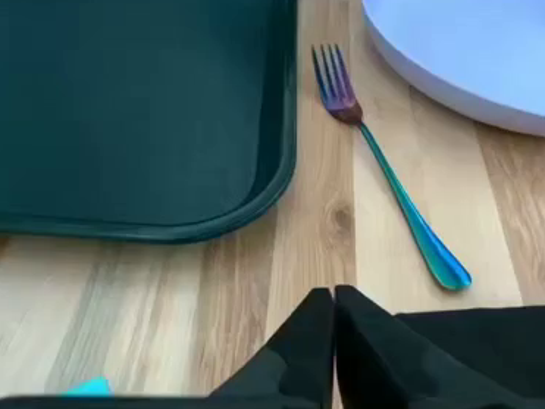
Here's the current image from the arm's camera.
Operator: Lateral avoidance of the iridescent fork at [387, 177]: which direction should the gripper move?
Robot: left
Operator: If the robot moves its gripper to the left, does the gripper head toward the tray at [56, 89]? True or false?
Robot: True
Operator: The direction from the tray at [56, 89] to the iridescent fork at [387, 177] in the image: down or up?
Robot: down
